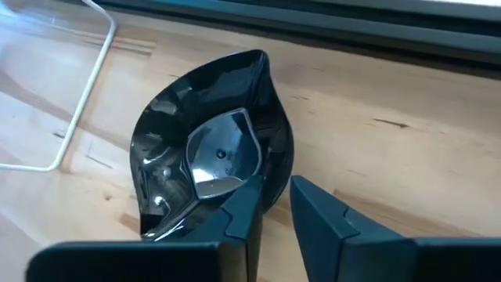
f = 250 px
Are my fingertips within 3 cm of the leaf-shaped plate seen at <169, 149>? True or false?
false
